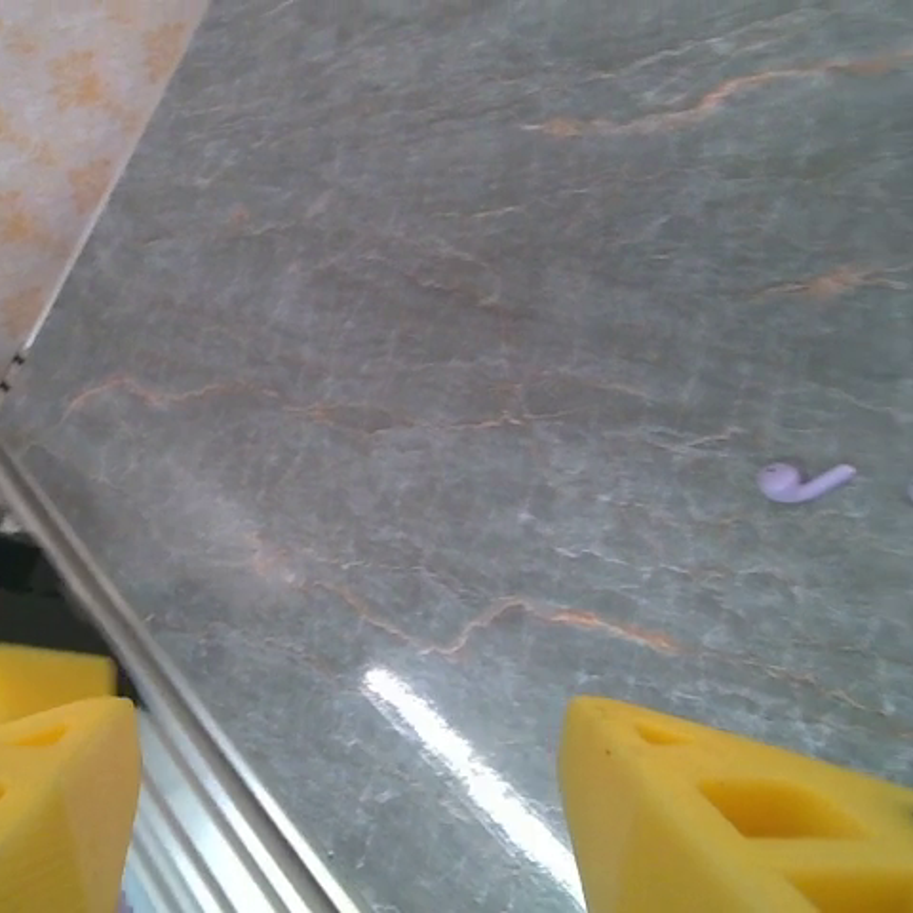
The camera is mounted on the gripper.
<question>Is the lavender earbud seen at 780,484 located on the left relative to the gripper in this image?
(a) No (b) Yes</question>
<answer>(a)</answer>
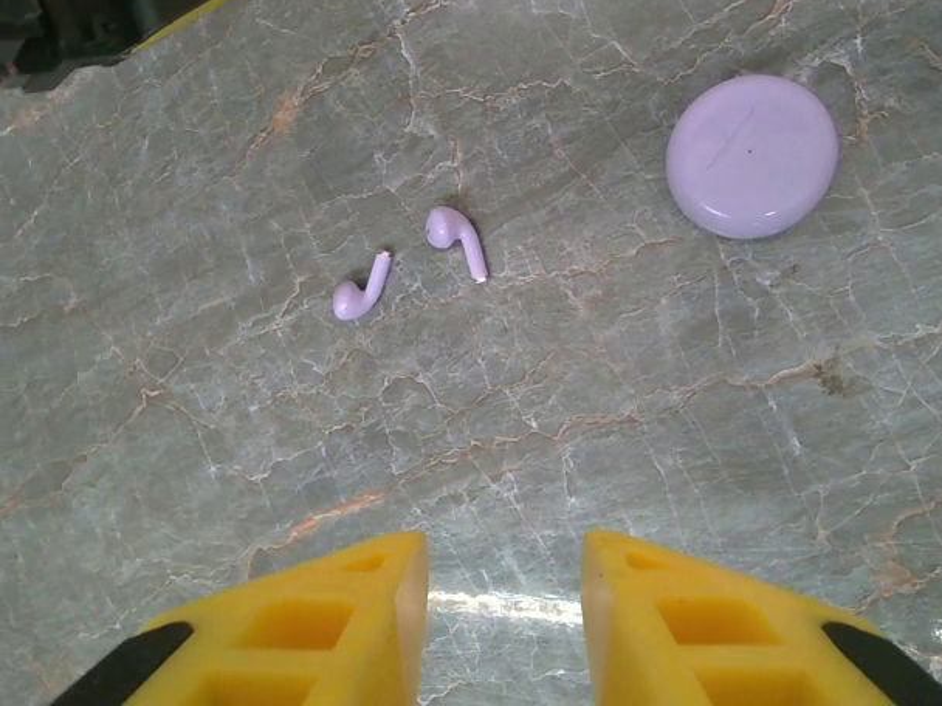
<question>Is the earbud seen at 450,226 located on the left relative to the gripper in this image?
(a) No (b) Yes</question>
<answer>(b)</answer>
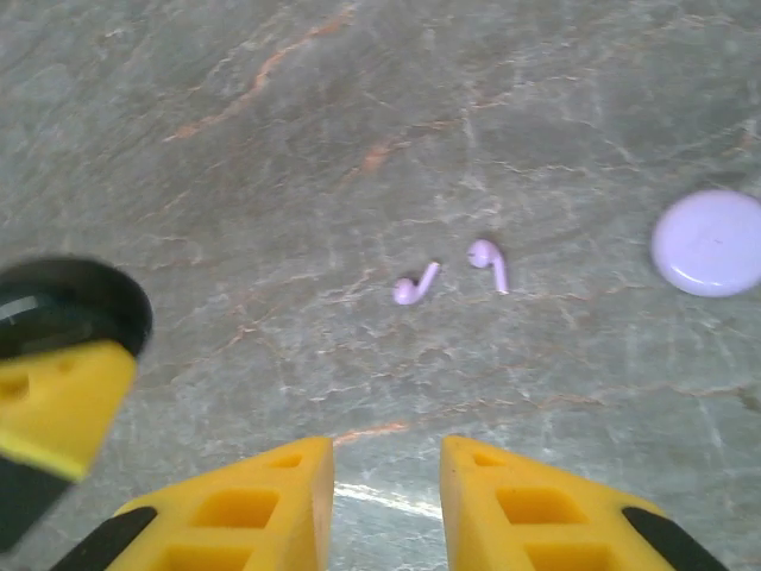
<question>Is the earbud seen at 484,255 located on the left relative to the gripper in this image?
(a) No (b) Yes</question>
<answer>(a)</answer>
